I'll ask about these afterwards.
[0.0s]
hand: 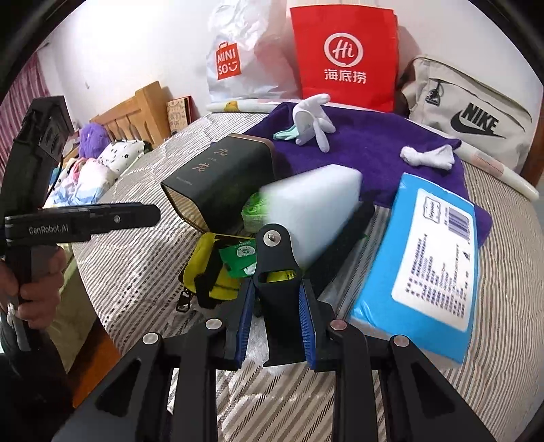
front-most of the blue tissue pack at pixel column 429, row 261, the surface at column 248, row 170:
The blue tissue pack at pixel column 429, row 261.
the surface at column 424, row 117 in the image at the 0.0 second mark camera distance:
0.30m.
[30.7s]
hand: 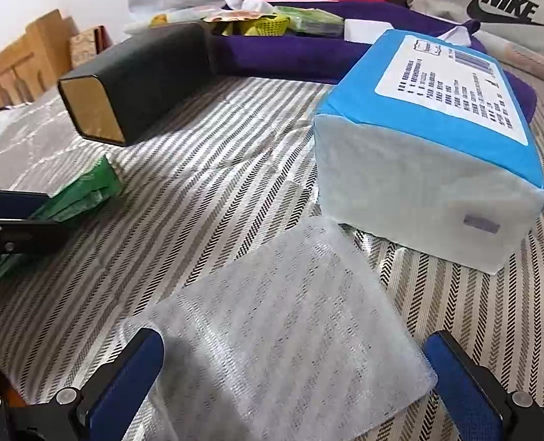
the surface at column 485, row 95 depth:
0.11m.
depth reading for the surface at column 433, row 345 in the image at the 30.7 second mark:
0.09m.
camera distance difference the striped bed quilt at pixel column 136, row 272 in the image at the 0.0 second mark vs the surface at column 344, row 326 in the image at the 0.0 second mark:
0.14m.
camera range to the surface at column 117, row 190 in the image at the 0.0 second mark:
0.35m.
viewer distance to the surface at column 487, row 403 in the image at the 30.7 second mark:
0.05m.
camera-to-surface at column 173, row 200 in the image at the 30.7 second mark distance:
0.16m.
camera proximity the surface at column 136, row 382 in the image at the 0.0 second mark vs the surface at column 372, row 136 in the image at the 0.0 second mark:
The surface at column 136, row 382 in the image at the 0.0 second mark.
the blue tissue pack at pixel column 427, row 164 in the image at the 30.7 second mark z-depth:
0.09m.
